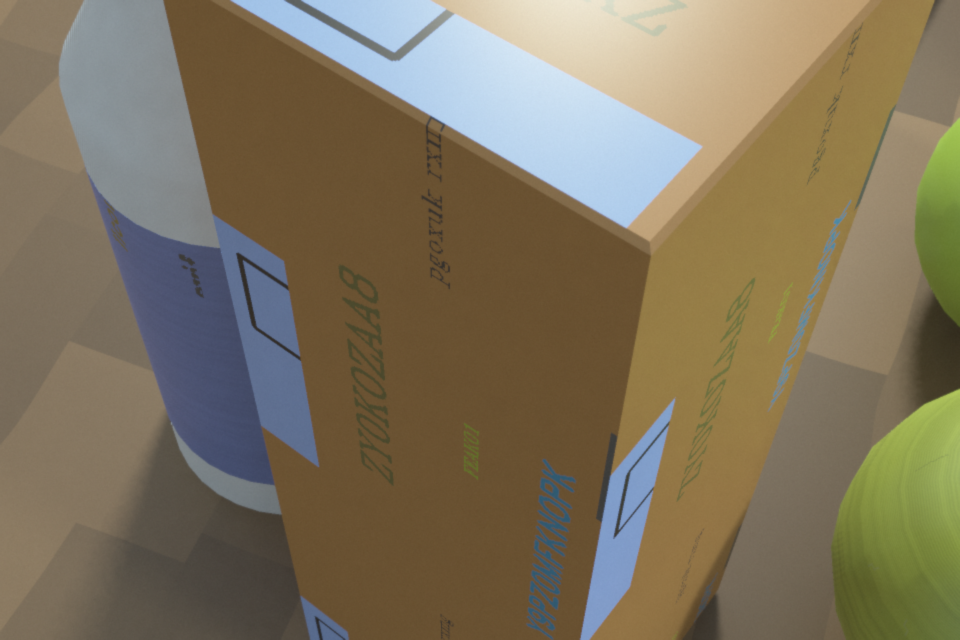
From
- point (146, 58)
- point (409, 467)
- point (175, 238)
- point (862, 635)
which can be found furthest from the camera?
point (862, 635)

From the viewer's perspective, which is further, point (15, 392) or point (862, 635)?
point (15, 392)

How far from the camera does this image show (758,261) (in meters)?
0.17

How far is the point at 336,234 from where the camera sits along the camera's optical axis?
0.17 meters

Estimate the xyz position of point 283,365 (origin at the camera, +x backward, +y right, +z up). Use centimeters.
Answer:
(-20.7, -3.1, -0.7)

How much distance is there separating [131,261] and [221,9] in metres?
0.12

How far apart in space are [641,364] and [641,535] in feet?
0.20

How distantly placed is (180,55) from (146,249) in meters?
0.10

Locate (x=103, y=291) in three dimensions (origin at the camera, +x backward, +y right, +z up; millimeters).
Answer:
(-370, -105, 8)

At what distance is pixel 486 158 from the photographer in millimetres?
135

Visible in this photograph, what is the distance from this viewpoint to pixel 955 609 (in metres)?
0.25

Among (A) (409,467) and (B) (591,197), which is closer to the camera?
(B) (591,197)

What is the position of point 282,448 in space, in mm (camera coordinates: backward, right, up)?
(-233, -35, -23)

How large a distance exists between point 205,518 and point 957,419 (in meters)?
0.18

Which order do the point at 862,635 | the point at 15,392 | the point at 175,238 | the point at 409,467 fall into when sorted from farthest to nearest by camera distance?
1. the point at 15,392
2. the point at 862,635
3. the point at 175,238
4. the point at 409,467

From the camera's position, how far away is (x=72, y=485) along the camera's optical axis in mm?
334

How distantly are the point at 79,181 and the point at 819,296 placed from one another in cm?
25.0

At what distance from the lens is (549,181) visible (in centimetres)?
13.3

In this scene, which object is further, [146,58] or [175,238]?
[175,238]

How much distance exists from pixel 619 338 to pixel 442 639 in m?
0.12

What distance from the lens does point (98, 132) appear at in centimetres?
23.6

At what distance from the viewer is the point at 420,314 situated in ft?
0.55

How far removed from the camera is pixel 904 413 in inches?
13.77
